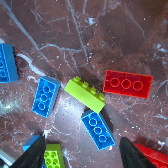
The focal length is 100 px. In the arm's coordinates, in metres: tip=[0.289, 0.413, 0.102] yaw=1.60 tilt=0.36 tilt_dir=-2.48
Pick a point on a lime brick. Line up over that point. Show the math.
Lime brick: at (85, 94)
Spot straight below the gripper: (89, 110)
Error right in the image ≈ -0.005 m
Error up in the image ≈ 0.028 m
Image right, in the arm's axes = (cos(yaw), sin(yaw)) = (cos(1.60), sin(1.60)) = (-0.029, 1.000)
Image up, in the arm's axes = (-sin(yaw), cos(yaw)) = (-1.000, -0.029)
Move = error right × image right + error up × image up = -0.005 × (-0.029, 1.000) + 0.028 × (-1.000, -0.029) = (-0.028, -0.006) m
Target = tip + move = (0.289, 0.413) + (-0.028, -0.006) = (0.261, 0.407) m
Length of the move = √((-0.028)² + (-0.006)²) = 0.029 m
Already lined up (within 0.02 m)? 0.029 ≥ 0.02, so no
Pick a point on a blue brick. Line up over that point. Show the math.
Blue brick: at (97, 130)
Spot straight below the gripper: (89, 110)
Error right in the image ≈ 0.015 m
Error up in the image ≈ -0.034 m
Image right, in the arm's axes = (cos(yaw), sin(yaw)) = (cos(1.60), sin(1.60)) = (-0.029, 1.000)
Image up, in the arm's axes = (-sin(yaw), cos(yaw)) = (-1.000, -0.029)
Move = error right × image right + error up × image up = 0.015 × (-0.029, 1.000) + (-0.034) × (-1.000, -0.029) = (0.034, 0.016) m
Target = tip + move = (0.289, 0.413) + (0.034, 0.016) = (0.323, 0.429) m
Length of the move = √(0.034² + 0.016²) = 0.038 m
Already lined up (within 0.02 m)? 0.038 ≥ 0.02, so no
